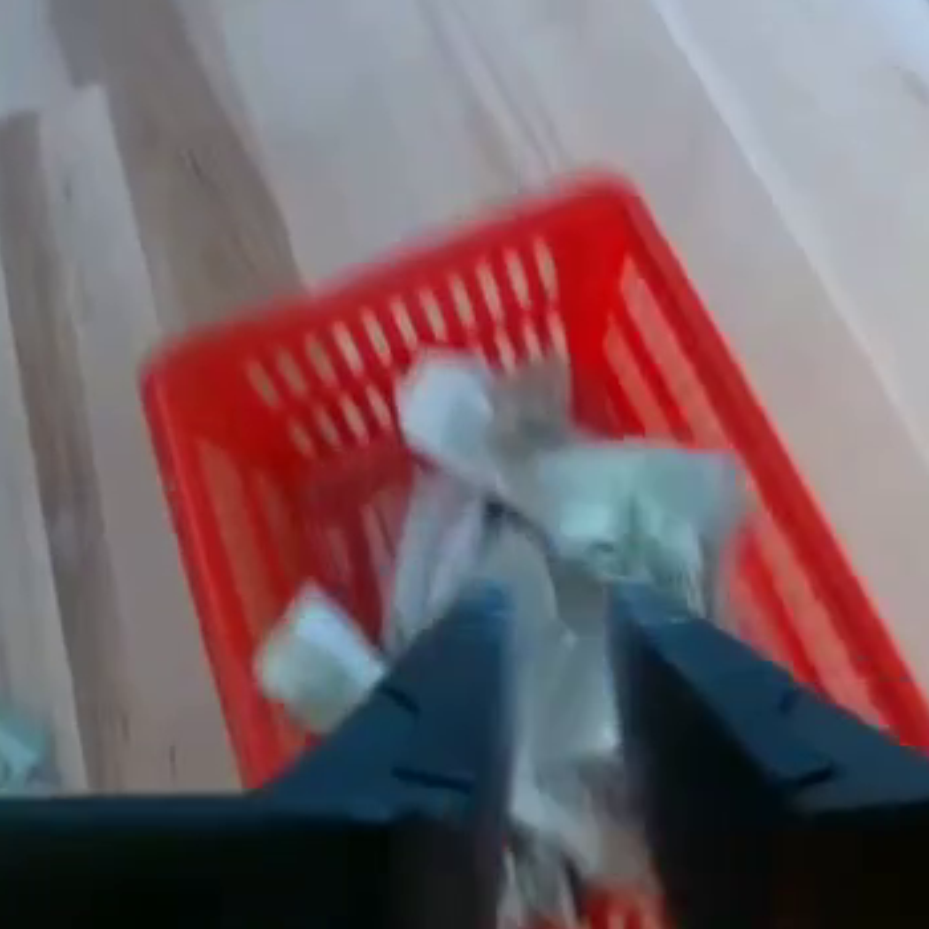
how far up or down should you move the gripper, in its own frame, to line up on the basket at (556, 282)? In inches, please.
up: 0.9in

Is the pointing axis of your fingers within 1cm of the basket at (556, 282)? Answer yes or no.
no

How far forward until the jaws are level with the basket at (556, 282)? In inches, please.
4.3in

